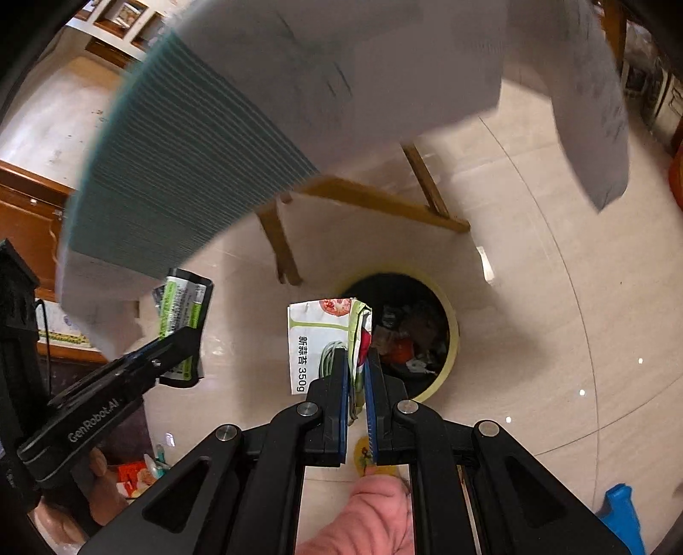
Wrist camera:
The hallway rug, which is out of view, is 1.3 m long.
What's the camera's distance to the folded white-green packet @ column 325, row 337? Answer in inches.
=> Looks like 4.9 inches.
How far away does point column 343, row 247 sit from the point where this was shot? Answer in inches.
=> That's 31.3 inches.
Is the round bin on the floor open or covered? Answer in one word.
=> Open
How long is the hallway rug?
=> The hallway rug is 1.3 m long.
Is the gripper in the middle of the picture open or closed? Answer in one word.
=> Closed
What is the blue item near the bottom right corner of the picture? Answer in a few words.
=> A blue plastic-looking item
Work out how far point column 384, row 65 is from the camera's viewpoint. Answer in inches.
=> Close to 4.9 inches.
